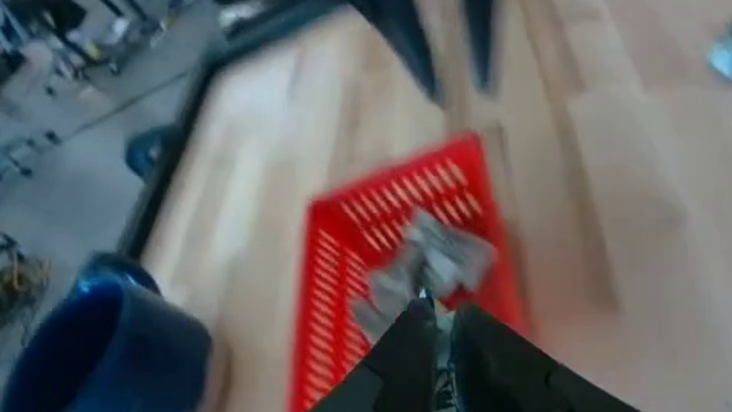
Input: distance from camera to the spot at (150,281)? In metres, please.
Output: 0.398 metres
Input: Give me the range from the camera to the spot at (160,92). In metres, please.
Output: 3.285 metres
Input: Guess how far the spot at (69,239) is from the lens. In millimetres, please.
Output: 2707 millimetres
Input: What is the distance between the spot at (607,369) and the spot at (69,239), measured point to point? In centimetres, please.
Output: 300.5 centimetres
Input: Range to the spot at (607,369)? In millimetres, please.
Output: 210 millimetres
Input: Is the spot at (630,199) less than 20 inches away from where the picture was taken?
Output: yes
